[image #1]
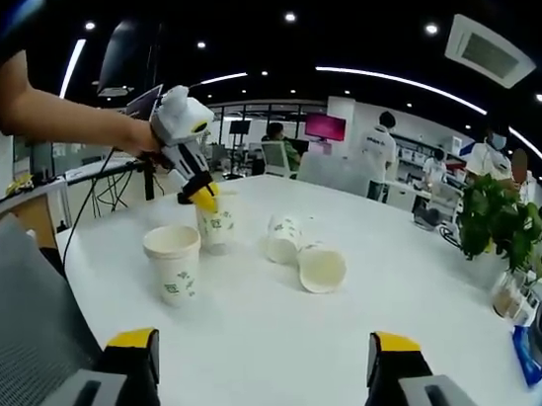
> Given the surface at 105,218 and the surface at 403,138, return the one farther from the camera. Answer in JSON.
{"answer": "surface at 403,138"}
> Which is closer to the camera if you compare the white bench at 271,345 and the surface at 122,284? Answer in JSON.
{"answer": "white bench at 271,345"}
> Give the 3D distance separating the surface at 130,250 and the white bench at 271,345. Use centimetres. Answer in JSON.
{"answer_cm": 31.4}
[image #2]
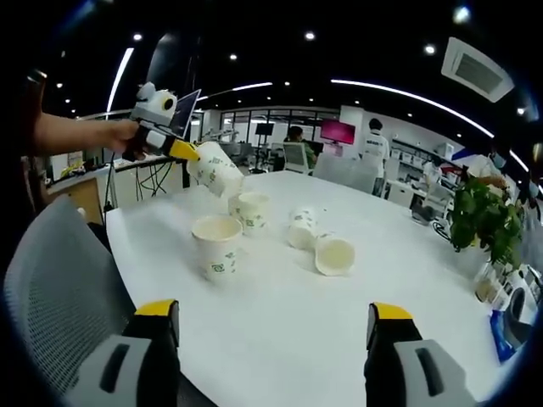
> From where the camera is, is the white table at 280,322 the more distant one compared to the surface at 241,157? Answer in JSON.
{"answer": false}
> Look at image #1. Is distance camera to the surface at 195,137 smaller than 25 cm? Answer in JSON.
{"answer": false}
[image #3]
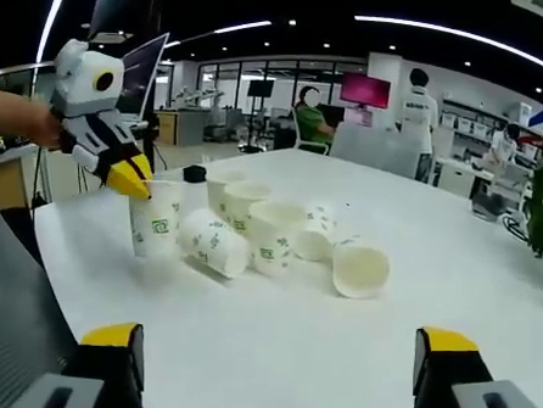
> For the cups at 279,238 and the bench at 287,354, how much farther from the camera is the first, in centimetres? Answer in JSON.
{"answer_cm": 9.9}
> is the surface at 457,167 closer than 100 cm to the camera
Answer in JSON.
{"answer": false}
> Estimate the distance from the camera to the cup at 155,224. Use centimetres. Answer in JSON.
{"answer_cm": 24.7}
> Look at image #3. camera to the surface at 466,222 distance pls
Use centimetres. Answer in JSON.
{"answer_cm": 58.1}
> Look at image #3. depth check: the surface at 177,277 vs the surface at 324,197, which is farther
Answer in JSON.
{"answer": "surface at 324,197"}
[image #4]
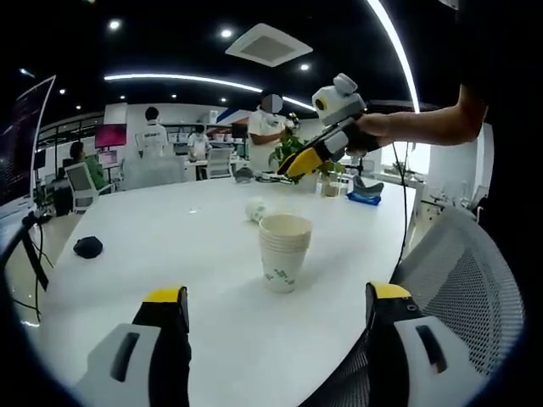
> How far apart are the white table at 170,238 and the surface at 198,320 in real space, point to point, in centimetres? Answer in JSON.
{"answer_cm": 27.2}
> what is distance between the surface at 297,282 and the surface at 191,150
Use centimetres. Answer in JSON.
{"answer_cm": 424.6}
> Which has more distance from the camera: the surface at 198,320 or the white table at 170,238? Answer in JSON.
{"answer": "white table at 170,238"}
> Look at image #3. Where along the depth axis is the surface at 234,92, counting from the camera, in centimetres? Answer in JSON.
{"answer_cm": 500.4}
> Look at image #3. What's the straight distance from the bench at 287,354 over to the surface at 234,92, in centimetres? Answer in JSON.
{"answer_cm": 546.2}
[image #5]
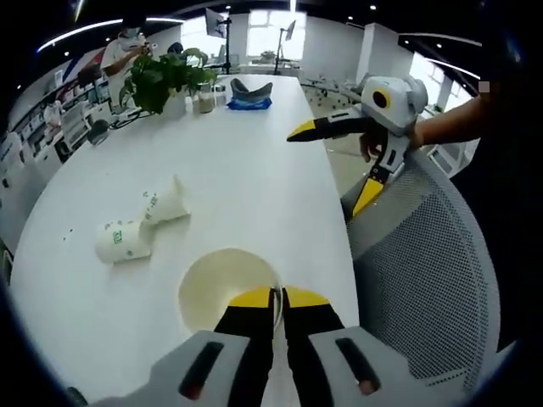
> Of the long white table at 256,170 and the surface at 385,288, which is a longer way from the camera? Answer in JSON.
{"answer": "long white table at 256,170"}
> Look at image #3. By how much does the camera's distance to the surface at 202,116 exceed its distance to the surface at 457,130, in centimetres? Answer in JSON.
{"answer_cm": 99.2}
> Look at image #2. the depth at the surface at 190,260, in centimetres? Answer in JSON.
{"answer_cm": 28.3}
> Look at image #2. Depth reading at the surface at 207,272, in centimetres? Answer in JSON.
{"answer_cm": 24.7}
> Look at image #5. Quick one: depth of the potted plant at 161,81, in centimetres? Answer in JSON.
{"answer_cm": 40.5}
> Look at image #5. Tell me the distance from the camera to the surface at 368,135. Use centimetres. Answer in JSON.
{"answer_cm": 24.8}
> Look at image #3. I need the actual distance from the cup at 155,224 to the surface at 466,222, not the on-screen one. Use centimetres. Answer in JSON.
{"answer_cm": 75.5}
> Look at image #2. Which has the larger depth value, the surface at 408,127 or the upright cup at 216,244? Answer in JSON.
{"answer": "surface at 408,127"}
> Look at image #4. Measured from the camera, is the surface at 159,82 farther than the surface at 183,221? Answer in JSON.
{"answer": true}
